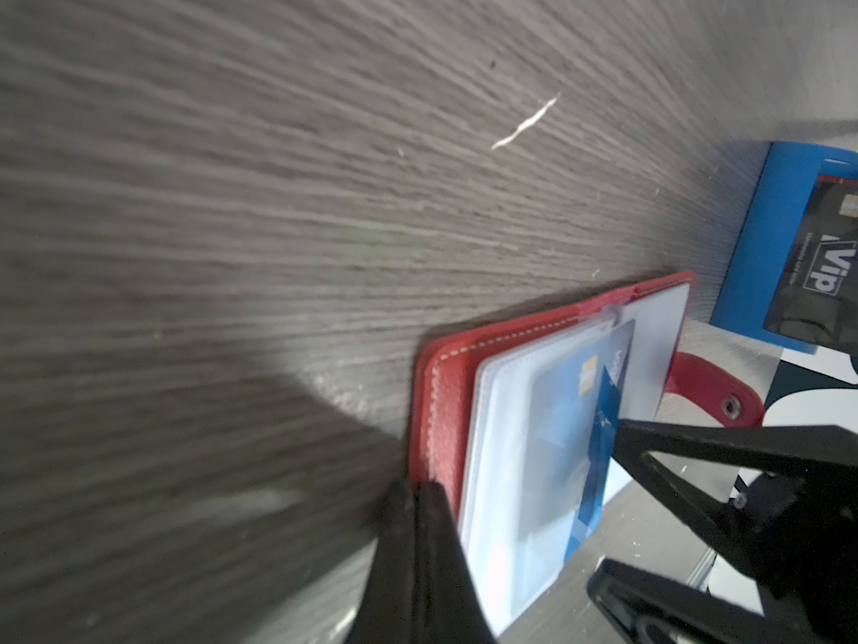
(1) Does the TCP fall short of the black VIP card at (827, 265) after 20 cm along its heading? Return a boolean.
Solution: False
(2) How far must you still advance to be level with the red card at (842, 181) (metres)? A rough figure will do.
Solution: 0.15
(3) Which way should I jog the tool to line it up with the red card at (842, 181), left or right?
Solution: right
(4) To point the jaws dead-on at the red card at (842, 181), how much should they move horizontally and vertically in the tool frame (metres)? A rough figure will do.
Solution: 0.24 to the right, 0.04 up
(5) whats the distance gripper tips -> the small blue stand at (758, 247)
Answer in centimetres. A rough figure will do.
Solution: 25
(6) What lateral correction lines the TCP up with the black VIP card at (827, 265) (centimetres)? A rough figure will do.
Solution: 23 to the right
